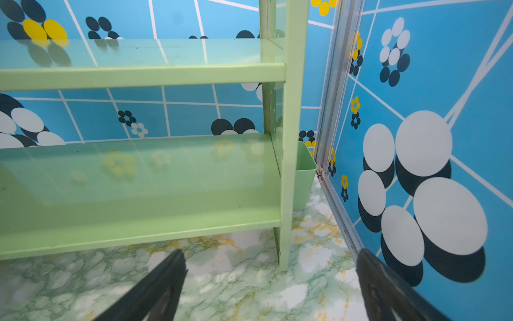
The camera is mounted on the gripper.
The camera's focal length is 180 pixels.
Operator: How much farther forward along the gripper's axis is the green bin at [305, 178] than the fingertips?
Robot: 19.5 centimetres in the pointing direction.
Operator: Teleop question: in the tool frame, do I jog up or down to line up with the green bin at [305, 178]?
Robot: It's down.
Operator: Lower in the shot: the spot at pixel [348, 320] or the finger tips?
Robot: In the shot, the spot at pixel [348, 320] appears lower than the finger tips.
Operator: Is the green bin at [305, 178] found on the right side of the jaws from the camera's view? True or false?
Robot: true
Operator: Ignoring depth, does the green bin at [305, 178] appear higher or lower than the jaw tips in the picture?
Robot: In the picture, the green bin at [305, 178] appears higher than the jaw tips.
